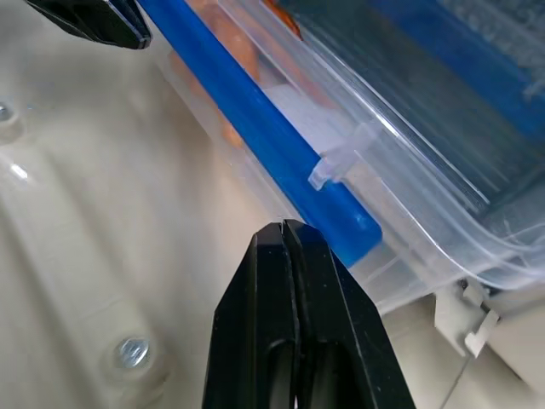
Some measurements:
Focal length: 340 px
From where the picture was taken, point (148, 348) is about 13.3 centimetres away.
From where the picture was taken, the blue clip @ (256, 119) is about 11.2 centimetres away.
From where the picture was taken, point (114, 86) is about 21.6 centimetres away.
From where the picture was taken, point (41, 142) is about 17.5 centimetres away.
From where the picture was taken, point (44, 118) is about 18.5 centimetres away.
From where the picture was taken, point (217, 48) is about 12.1 centimetres away.
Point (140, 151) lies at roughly 19.3 centimetres from the camera.
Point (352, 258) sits 9.7 centimetres from the camera.
